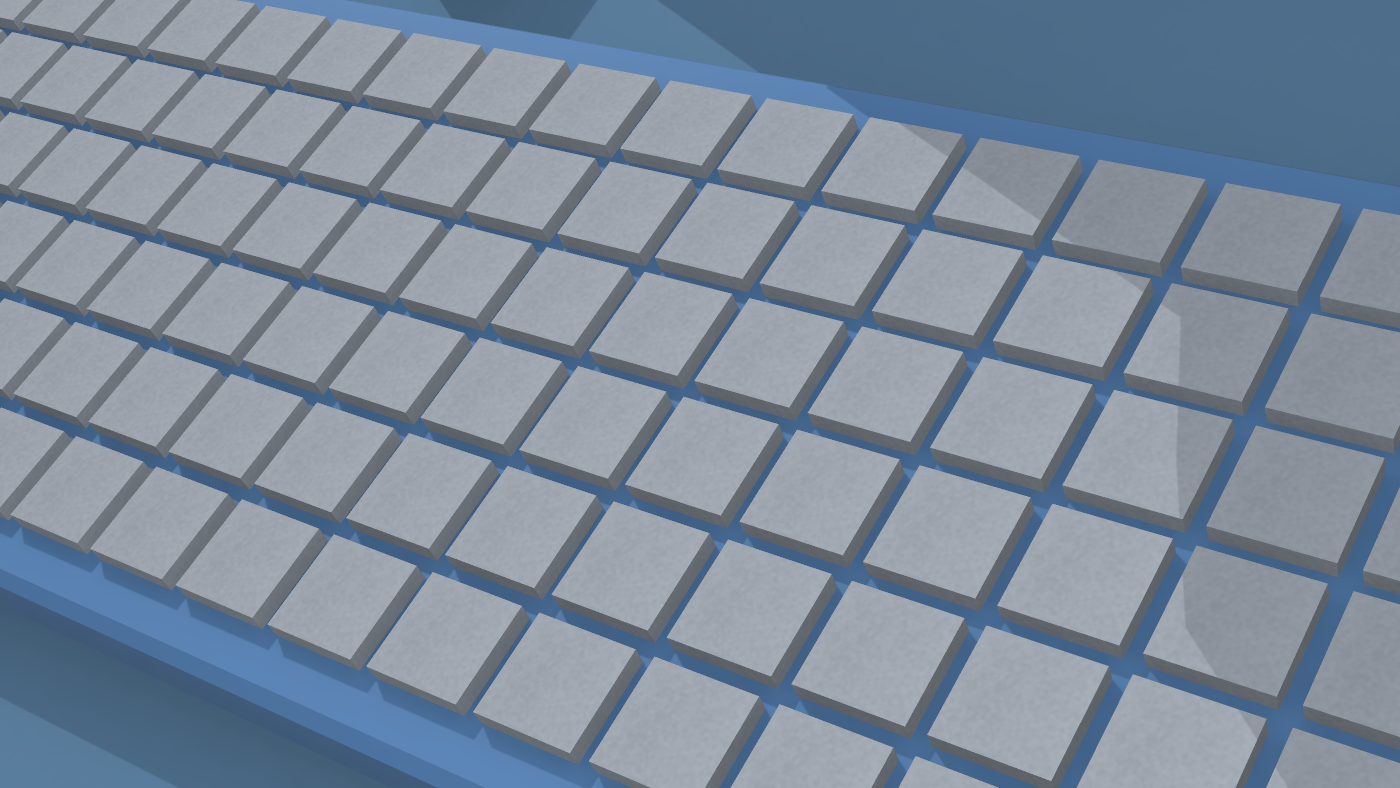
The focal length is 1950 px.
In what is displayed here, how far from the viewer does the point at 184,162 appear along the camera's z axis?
0.35 meters

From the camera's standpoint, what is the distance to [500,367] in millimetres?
289

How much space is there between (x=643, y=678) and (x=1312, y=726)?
0.265 ft

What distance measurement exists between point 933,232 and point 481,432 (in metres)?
0.07

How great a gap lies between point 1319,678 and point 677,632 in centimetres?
7.9

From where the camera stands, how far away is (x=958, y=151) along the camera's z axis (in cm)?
29.1

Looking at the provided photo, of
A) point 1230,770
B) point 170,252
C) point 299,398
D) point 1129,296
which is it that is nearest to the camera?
point 1230,770

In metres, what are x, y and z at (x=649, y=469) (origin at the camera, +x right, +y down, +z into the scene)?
(-0.007, 0.010, 0.268)

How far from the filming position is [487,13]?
0.38m

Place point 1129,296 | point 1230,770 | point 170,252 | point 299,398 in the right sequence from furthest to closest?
point 170,252, point 299,398, point 1129,296, point 1230,770

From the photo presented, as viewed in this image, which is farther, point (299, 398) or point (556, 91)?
point (556, 91)

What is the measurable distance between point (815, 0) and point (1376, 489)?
0.16 meters

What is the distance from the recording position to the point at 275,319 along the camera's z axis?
0.31 metres

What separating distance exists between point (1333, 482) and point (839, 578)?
6.2cm

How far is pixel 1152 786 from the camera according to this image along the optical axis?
0.22 m

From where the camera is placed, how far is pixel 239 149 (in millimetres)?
343

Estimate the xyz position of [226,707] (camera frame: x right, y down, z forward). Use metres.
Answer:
(-0.068, 0.045, 0.282)

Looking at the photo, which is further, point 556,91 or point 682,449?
point 556,91

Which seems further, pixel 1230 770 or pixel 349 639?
pixel 349 639

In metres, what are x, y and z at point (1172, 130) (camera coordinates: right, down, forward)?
(0.074, -0.041, 0.306)

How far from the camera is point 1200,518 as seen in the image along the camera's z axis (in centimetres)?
24.0

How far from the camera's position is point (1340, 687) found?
21.7cm

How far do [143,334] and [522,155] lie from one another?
70mm
